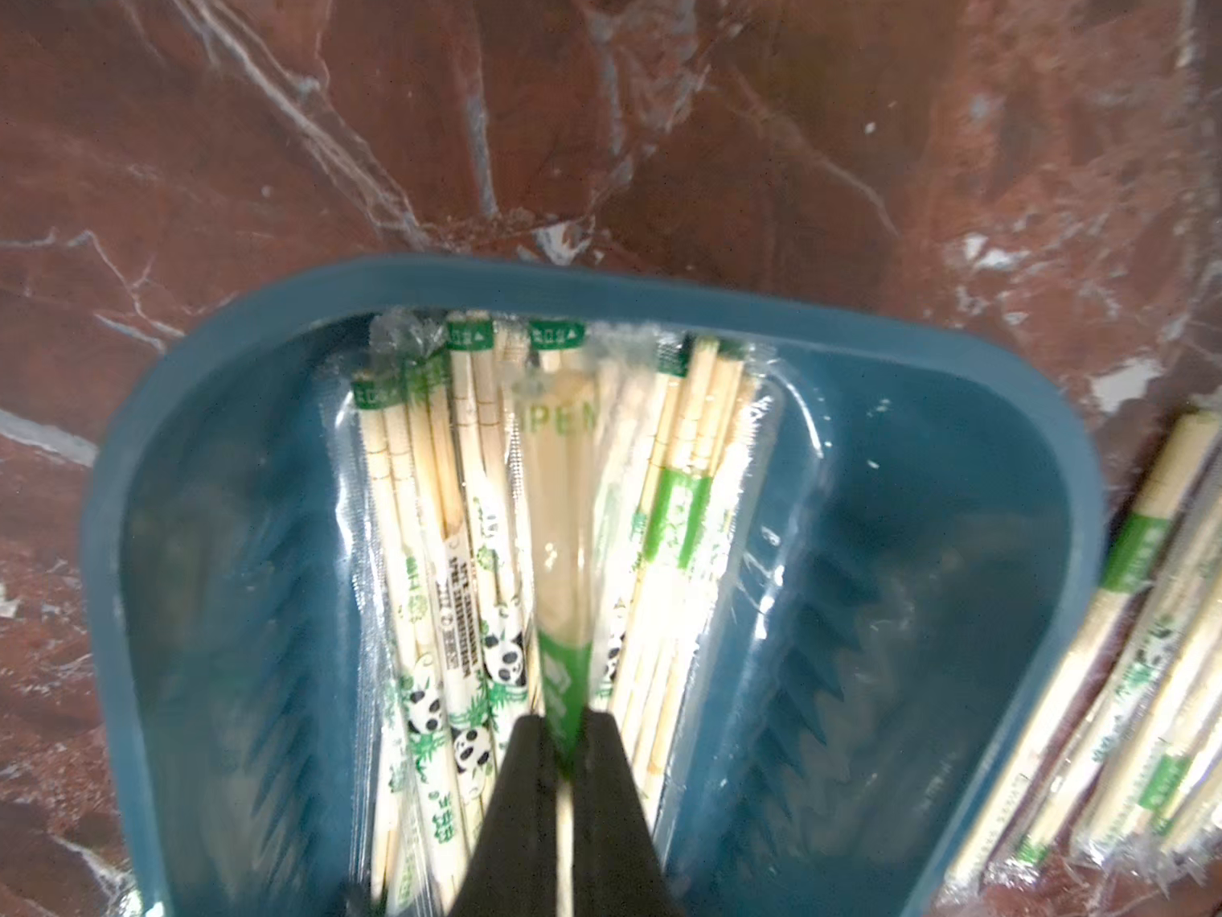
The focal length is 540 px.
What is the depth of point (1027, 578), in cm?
9.9
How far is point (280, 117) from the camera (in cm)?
11.4
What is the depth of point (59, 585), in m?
0.145
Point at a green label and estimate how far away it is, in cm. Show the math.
Pixel: (1134, 553)
Endpoints: (1117, 592), (1150, 517)
Apparent size = √((1150 - 1117)² + (592 - 517)²) = 82 px
Actual size ≈ 2.6 cm
Depth = focal length × actual size / apparent size = 540 × 2.6 / 82 = 17.1 cm
